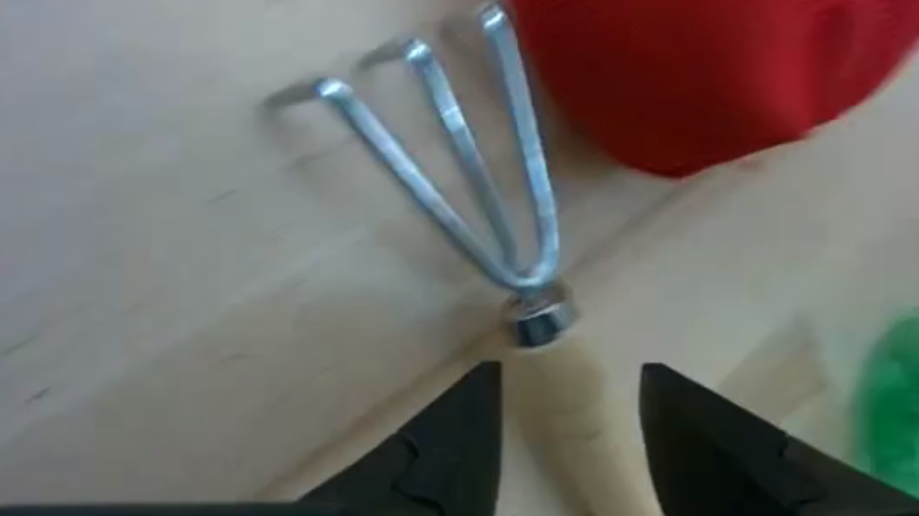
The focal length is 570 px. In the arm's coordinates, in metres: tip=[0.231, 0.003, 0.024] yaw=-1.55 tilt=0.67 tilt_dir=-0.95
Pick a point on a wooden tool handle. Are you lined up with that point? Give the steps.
Wooden tool handle: at (550, 372)
Spot straight below the gripper: (499, 369)
Gap right in the image ≈ 0.014 m
Gap up in the image ≈ -0.001 m
Image right, in the arm's axes = (cos(yaw), sin(yaw)) = (cos(-1.55), sin(-1.55)) = (0.021, -1.000)
Image up, in the arm's axes = (-sin(yaw), cos(yaw)) = (1.000, 0.021)
Move = gap right × image right + gap up × image up = 0.014 × (0.021, -1.000) + (-0.001) × (1.000, 0.021) = (-0.001, -0.014) m
Goal = tip + move = (0.231, 0.003) + (-0.001, -0.014) = (0.230, -0.011) m
Distance to move = √((-0.001)² + (-0.014)²) = 0.014 m
Lined up (within 0.02 m)? 0.014 < 0.02, so yes
